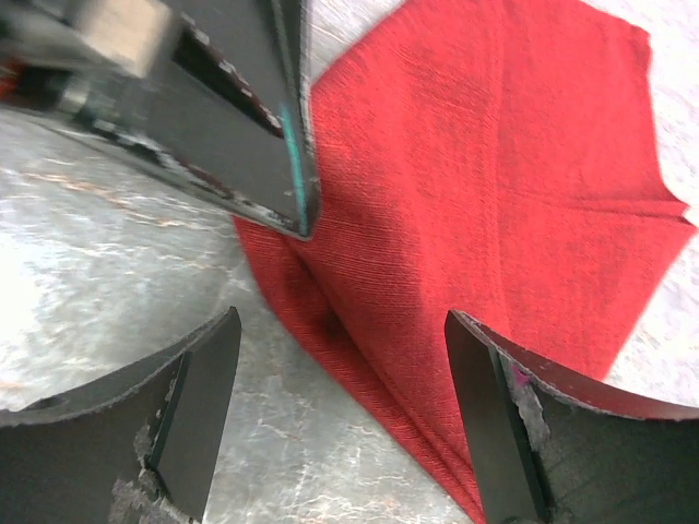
distance from fingertips to the dark red napkin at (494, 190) (metres)? A rough figure will do. Digits only.
=> 0.12
